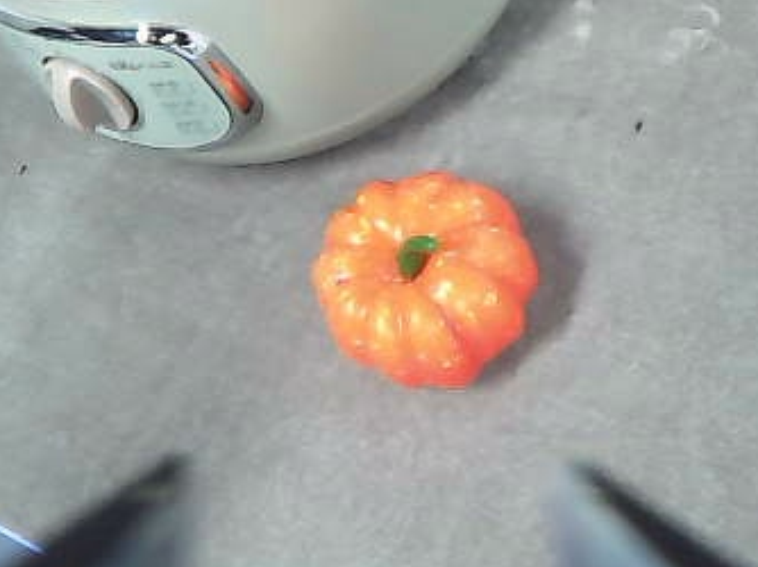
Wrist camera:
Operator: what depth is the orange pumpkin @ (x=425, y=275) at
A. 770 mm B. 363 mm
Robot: B
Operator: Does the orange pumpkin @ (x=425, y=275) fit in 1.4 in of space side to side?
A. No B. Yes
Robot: A
